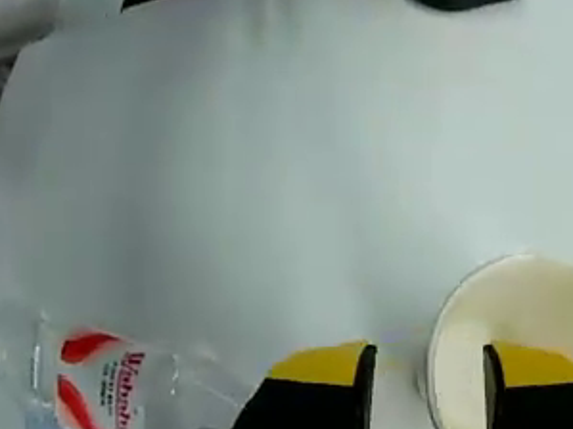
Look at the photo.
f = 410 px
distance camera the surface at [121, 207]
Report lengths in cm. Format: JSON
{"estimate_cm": 22.9}
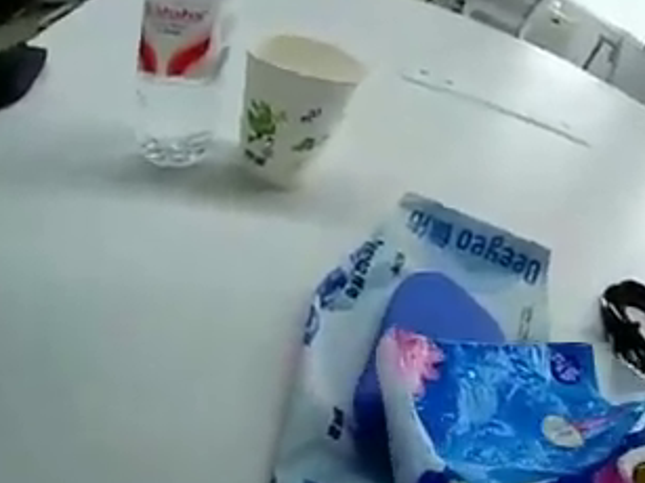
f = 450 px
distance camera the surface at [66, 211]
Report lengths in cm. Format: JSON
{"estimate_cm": 22.9}
